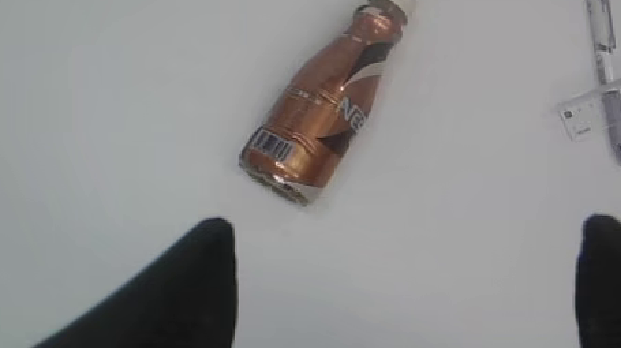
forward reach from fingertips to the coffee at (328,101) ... 29.0 centimeters
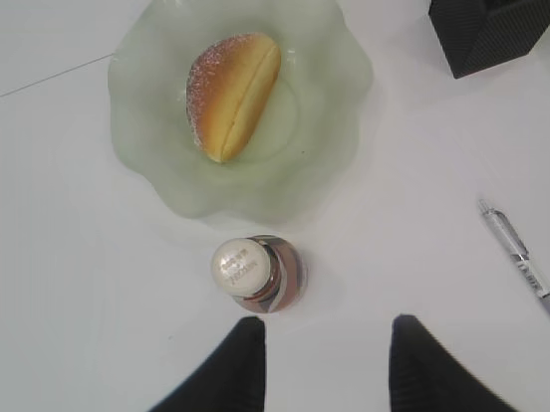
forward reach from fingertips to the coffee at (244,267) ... 13.9 centimeters
